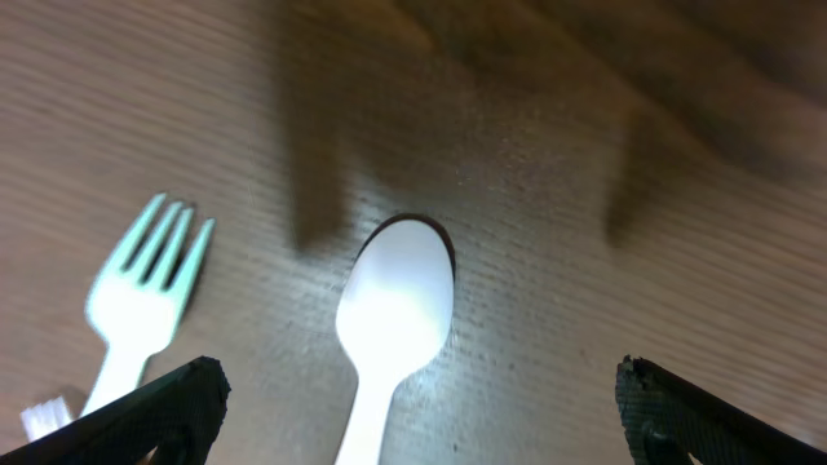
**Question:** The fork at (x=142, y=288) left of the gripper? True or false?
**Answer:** True

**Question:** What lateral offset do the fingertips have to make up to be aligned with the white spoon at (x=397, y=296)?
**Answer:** About 0.5 cm left, I think.

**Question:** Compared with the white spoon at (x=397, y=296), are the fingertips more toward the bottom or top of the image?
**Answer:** The fingertips are nearer the bottom of the image than the white spoon at (x=397, y=296).

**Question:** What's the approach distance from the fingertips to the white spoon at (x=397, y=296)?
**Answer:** Around 2.7 cm to go.

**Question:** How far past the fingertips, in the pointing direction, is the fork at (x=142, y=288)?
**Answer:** The fork at (x=142, y=288): 2.9 cm.

